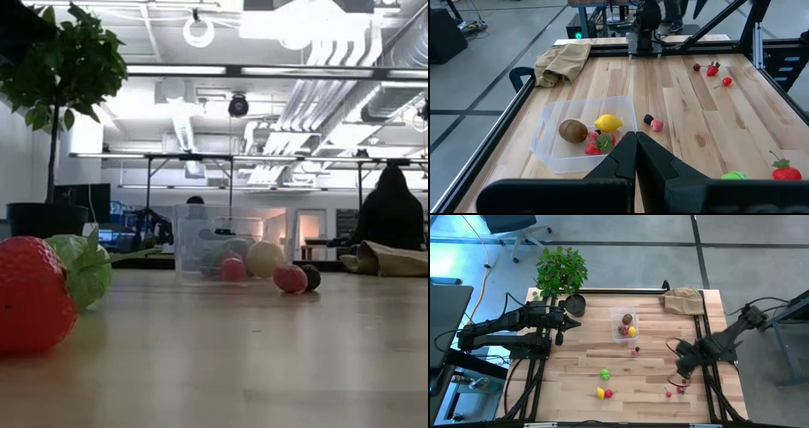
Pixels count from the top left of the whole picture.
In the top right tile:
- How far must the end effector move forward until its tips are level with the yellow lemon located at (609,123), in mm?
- 295 mm
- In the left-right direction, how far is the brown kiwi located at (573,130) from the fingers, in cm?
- 11.5 cm left
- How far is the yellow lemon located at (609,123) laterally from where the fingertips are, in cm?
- 3.6 cm left
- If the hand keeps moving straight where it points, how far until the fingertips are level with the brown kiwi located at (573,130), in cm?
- 28.1 cm
